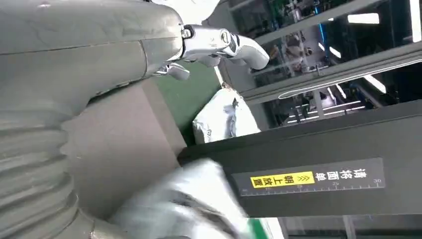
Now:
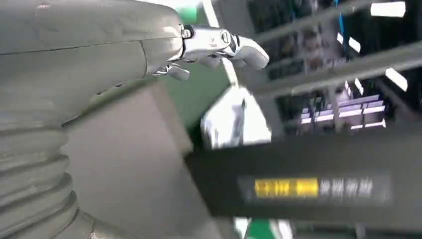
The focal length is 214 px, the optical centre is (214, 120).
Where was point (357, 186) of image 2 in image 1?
[351, 176]
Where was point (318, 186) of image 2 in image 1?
[313, 178]
